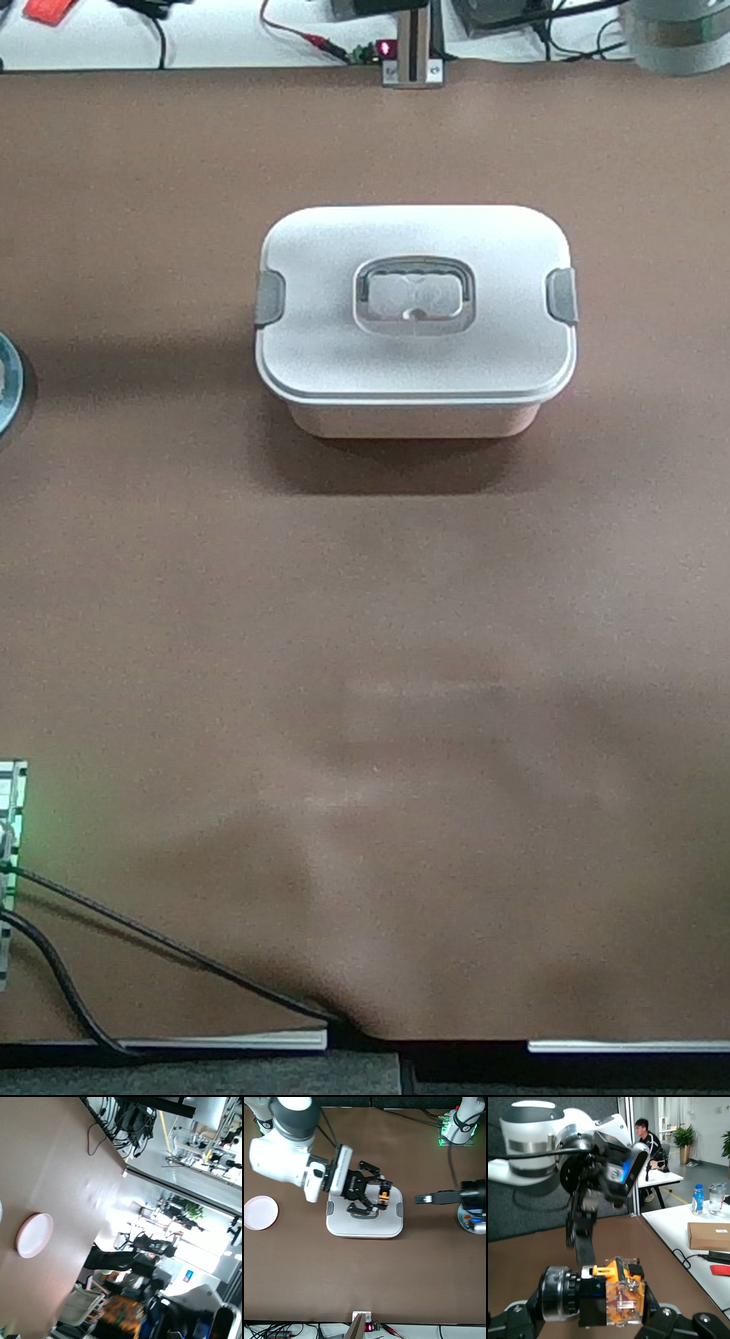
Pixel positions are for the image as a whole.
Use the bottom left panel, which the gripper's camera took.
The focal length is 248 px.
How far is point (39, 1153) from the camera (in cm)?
77.3
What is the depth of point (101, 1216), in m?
1.53
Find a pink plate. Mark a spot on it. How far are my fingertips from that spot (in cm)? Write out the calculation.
Where the fingertips would meet: pixel (95, 1338), depth ~ 16.4 cm
Pink plate: pixel (34, 1235), depth ~ 94.0 cm
Forward = object depth - fingertip depth = 94.0 - 16.4 = 77.6 cm
Right of the fingertips ~ -28.3 cm
Down from the fingertips ~ -10.1 cm
Total distance = sqrt(forward**2 + right**2 + down**2) = sqrt(77.6**2 + (-28.3)**2 + (-10.1)**2) = 83.2 cm
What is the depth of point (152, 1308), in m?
0.37
